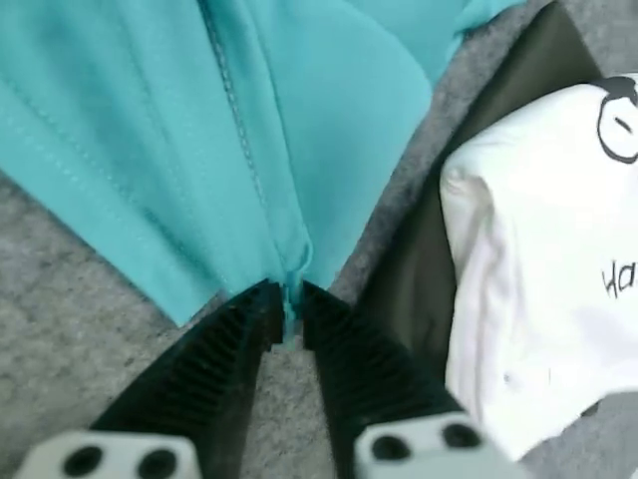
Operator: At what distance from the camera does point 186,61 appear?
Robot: 4.7 inches
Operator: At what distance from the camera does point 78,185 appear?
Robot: 4.6 inches
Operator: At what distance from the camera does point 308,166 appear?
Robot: 5.5 inches
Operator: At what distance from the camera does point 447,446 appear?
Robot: 3.0 inches
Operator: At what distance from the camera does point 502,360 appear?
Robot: 6.5 inches
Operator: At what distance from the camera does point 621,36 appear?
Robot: 8.3 inches
